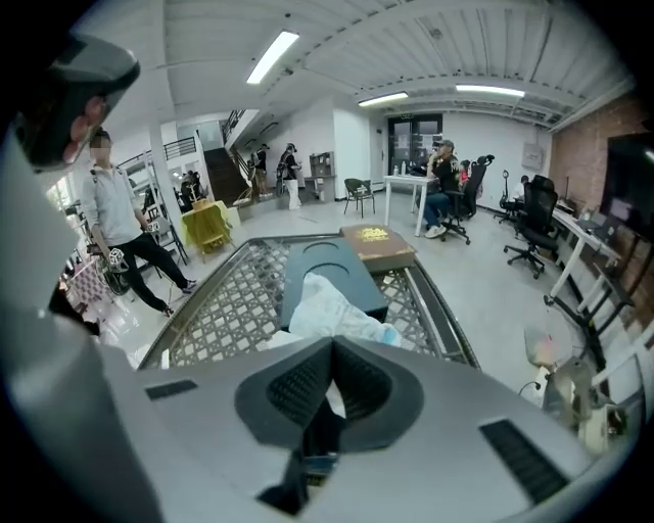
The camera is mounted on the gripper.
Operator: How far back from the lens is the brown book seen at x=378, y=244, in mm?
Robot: The brown book seen at x=378, y=244 lies at roughly 397 mm from the camera.
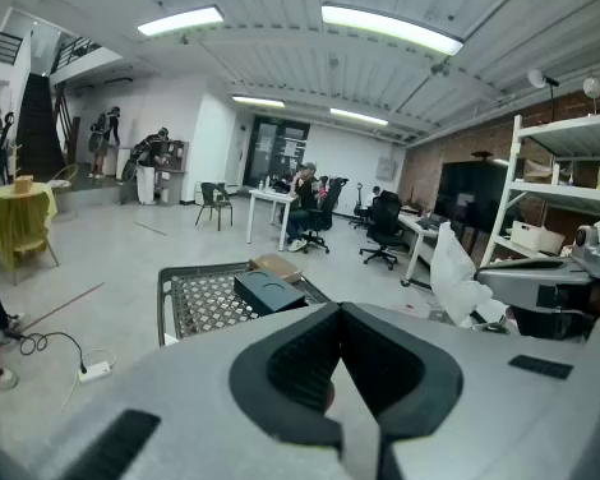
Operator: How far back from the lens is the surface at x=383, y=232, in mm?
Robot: The surface at x=383, y=232 lies at roughly 2833 mm from the camera.
